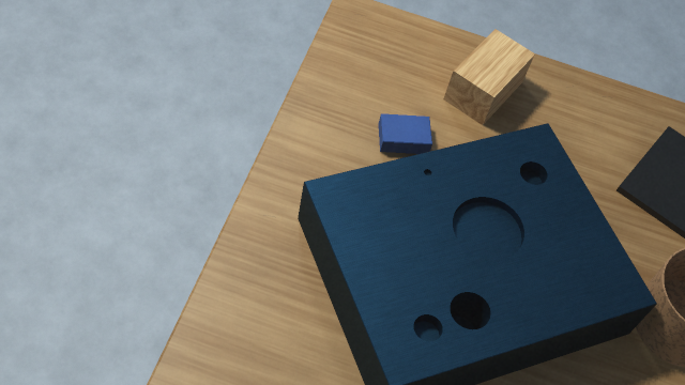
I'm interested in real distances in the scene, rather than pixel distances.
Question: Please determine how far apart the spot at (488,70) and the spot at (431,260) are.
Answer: 20.9 cm

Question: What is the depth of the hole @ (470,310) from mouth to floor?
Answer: 3.8 cm

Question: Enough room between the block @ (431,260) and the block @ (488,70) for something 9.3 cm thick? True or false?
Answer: False

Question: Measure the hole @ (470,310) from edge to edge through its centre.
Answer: 2.9 cm

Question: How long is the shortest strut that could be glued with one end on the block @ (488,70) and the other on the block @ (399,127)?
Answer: 3.6 cm

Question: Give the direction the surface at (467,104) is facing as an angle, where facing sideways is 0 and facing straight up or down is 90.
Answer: 0 deg

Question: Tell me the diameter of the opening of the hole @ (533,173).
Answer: 2.2 cm

